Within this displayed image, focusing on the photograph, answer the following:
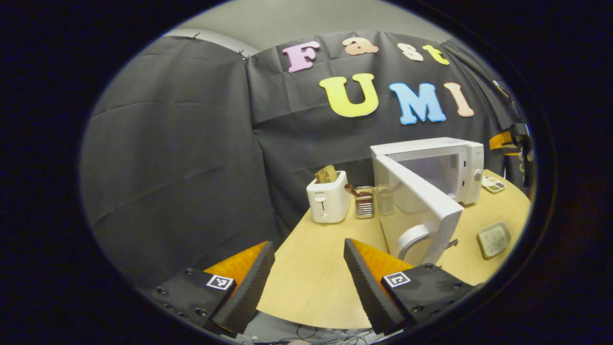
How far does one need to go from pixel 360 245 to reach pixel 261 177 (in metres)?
0.83

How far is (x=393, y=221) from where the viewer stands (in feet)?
0.98

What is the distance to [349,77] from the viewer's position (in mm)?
759

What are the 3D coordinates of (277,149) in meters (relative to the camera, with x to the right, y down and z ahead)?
(-0.179, -0.182, 0.908)

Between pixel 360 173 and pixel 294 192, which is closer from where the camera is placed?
pixel 360 173

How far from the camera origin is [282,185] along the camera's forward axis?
0.96m

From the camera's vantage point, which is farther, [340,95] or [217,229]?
[340,95]

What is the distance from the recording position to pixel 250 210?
78.0 cm

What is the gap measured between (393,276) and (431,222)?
0.341 ft

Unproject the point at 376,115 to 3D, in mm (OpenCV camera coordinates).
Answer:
(416, -407, 785)

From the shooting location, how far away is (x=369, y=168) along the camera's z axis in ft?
2.76

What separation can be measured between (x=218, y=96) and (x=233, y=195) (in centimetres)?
63.8

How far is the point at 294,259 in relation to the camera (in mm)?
399

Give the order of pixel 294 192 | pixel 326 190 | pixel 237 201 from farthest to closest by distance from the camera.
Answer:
pixel 294 192, pixel 237 201, pixel 326 190

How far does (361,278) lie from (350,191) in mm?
428

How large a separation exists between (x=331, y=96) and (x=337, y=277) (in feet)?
3.20

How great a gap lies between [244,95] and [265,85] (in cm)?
17.6

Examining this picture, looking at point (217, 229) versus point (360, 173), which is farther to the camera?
point (360, 173)

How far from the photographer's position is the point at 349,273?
0.987ft

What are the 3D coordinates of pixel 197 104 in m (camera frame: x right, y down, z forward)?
(-0.552, -0.404, 0.541)

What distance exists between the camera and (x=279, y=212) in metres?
1.01

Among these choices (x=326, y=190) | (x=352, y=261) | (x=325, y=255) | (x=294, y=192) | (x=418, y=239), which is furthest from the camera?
(x=294, y=192)

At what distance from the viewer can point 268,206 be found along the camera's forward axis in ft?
2.95
